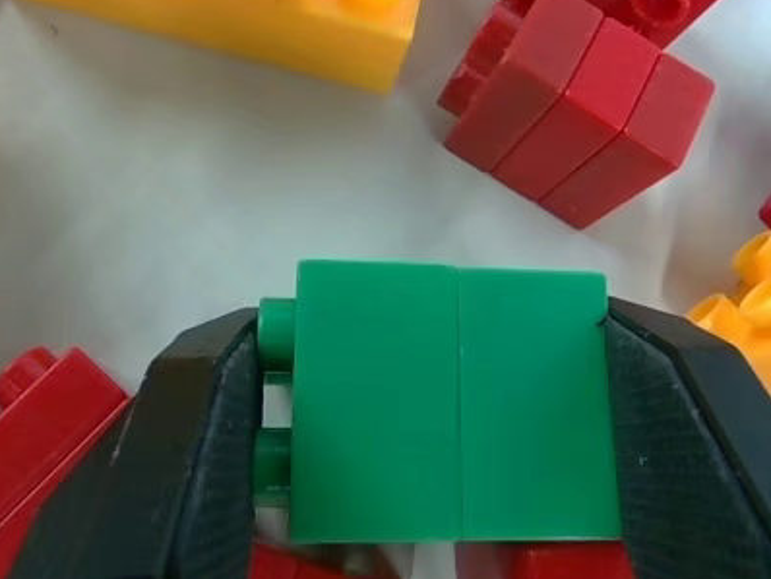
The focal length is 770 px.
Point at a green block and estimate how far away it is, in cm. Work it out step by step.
Position in the image: (535, 396)
Endpoints: (536, 272), (541, 539)
Size in the image = sqrt((541 - 536)^2 + (539 - 272)^2) = 267 px
Physical size ≈ 3.2 cm
Distance from the camera = focal length * physical size / size in the image = 770 * 3.2 / 267 = 9.2 cm
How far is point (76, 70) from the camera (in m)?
0.123
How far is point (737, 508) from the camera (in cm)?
6.4
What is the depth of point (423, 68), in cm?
13.8
